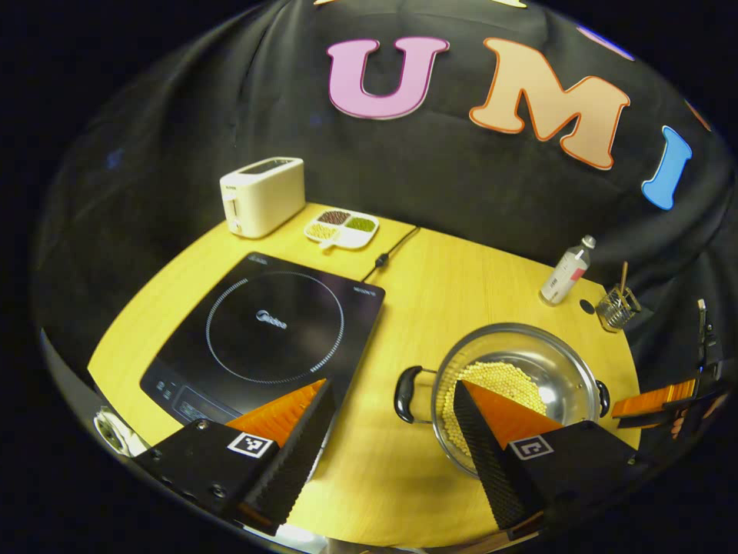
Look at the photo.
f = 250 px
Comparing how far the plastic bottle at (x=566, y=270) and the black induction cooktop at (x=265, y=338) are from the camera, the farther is the plastic bottle.
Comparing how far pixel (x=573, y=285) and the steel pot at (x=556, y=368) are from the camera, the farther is pixel (x=573, y=285).
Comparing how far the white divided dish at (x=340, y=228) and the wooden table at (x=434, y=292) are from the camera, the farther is the white divided dish.
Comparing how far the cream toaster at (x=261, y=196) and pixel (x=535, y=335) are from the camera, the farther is the cream toaster at (x=261, y=196).
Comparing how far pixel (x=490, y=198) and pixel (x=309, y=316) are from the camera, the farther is pixel (x=490, y=198).
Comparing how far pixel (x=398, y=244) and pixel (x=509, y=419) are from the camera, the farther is pixel (x=398, y=244).
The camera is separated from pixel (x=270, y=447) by 6.4 centimeters.
